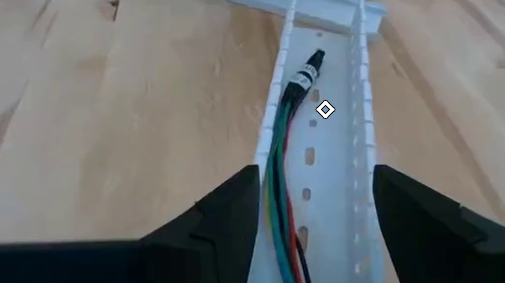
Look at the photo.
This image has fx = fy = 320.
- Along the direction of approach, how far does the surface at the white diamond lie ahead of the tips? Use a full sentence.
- Depth-wise, along the approach, the surface at the white diamond lies in front of the fingers by 10.3 cm.
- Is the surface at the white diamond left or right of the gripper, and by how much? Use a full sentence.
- The arm's lateral step to align the jaws with the surface at the white diamond is 1.1 cm right.
